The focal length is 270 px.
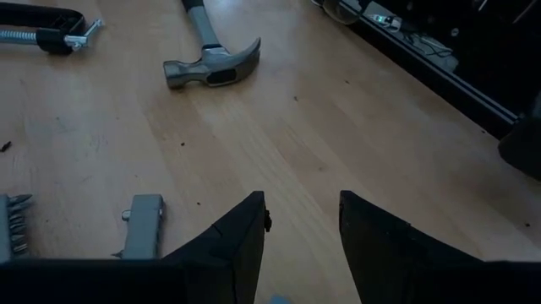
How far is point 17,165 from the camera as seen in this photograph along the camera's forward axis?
0.194 metres

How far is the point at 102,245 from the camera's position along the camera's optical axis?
0.166 meters

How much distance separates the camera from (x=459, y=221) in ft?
0.682

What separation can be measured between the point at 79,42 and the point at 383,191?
1.050ft

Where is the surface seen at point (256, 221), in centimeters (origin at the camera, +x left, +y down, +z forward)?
(0.5, 2.0, 8.2)

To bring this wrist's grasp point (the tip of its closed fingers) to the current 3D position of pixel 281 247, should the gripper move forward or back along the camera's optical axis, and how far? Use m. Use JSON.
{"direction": "forward", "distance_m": 0.069}

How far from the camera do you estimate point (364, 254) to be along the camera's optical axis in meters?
0.079

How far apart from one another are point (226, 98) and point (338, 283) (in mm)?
186

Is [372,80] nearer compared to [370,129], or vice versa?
[370,129]

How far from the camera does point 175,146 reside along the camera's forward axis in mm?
221

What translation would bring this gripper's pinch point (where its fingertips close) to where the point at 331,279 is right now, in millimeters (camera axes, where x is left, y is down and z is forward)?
(-27, 60, 61)

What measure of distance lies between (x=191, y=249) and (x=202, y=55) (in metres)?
0.255

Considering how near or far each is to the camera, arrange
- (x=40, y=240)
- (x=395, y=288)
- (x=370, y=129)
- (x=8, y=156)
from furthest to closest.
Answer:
1. (x=370, y=129)
2. (x=8, y=156)
3. (x=40, y=240)
4. (x=395, y=288)

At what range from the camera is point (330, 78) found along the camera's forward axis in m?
0.308

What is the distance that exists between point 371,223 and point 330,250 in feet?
0.381

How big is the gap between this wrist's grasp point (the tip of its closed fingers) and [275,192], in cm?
9.7

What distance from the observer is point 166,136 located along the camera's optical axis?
0.227 meters

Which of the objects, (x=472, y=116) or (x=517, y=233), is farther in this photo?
(x=472, y=116)

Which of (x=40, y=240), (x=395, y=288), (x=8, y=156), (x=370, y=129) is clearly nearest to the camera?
(x=395, y=288)

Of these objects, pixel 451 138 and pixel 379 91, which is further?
pixel 379 91

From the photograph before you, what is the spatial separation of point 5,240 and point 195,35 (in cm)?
26.8

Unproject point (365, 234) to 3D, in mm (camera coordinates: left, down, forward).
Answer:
(-27, 23, 78)

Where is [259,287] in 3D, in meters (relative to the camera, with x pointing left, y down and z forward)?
(0.007, 0.080, 0.162)

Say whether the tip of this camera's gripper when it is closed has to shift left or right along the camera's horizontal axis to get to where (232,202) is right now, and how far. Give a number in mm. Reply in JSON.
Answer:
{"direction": "left", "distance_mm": 38}

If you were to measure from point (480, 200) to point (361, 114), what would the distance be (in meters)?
0.125

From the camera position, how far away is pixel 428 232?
0.650ft

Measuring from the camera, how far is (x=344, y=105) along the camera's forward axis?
279mm
